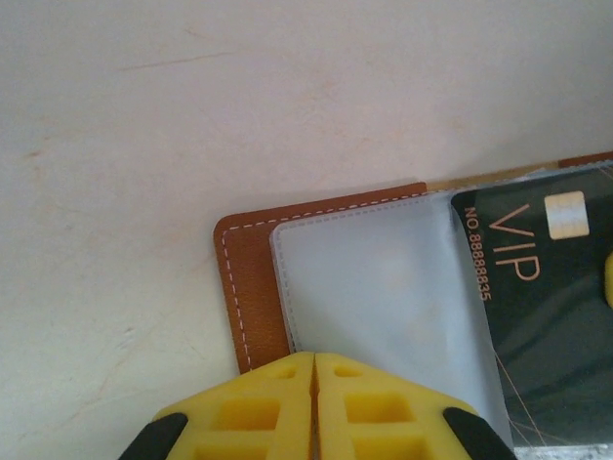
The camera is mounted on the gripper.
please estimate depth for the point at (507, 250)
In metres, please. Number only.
0.095
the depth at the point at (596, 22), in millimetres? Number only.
118
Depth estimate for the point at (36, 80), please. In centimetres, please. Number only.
8.5
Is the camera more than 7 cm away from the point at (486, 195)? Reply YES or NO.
YES
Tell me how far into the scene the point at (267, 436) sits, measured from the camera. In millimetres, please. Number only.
58
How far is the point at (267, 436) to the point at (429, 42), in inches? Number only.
4.1
